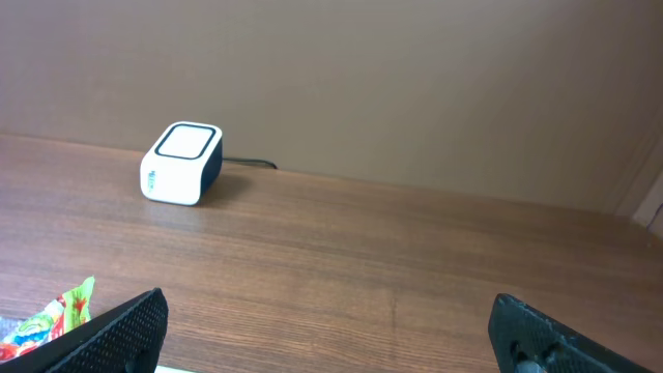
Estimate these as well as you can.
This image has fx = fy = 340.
How far ahead of your fingertips is the gummy bag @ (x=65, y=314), counting only the way the gripper faces in millimeters? 125 millimetres
In the wrist view, how should the gripper be shifted to sit in line with the gummy bag in millimeters? Left by 210 millimetres, down by 132 millimetres
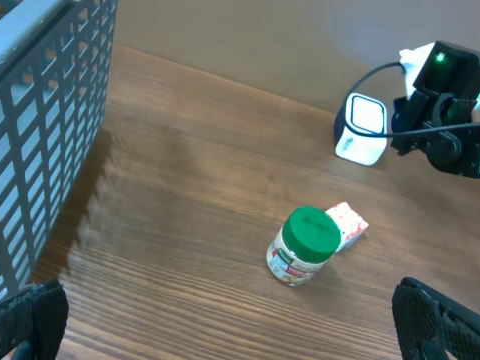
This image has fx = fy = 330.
How far ahead of your fingertips is the jar, counting only the way the gripper faces in millimeters? 222 millimetres
